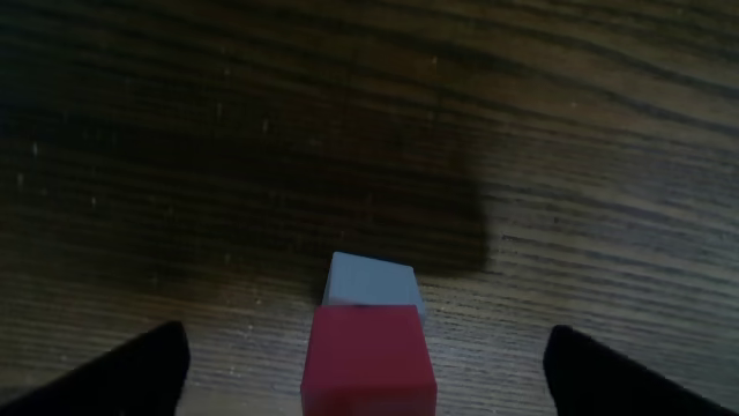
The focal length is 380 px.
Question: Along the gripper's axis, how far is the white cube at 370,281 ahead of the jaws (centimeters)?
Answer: Approx. 1.6 cm.

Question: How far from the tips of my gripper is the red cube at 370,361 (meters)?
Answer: About 0.021 m straight-line.

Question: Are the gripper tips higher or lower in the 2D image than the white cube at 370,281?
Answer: In the 2D image, the gripper tips appear lower than the white cube at 370,281.

